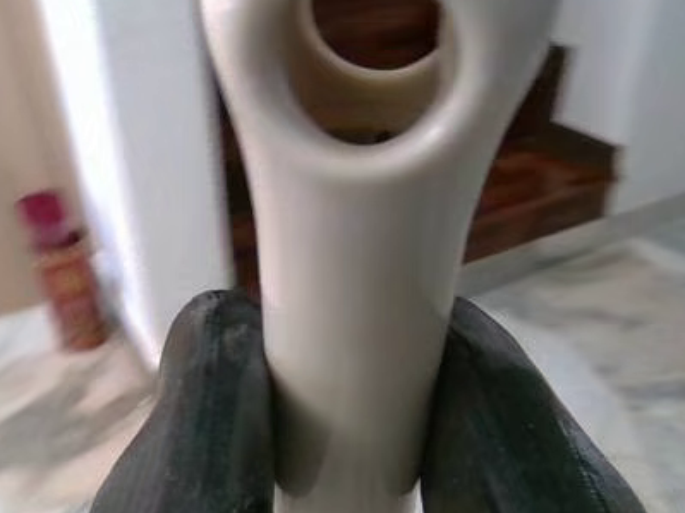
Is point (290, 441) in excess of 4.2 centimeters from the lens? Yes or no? Yes
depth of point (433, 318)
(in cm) Somewhere near 7 centimeters.
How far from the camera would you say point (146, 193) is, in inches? 41 inches or so.
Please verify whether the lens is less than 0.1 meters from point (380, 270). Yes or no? Yes
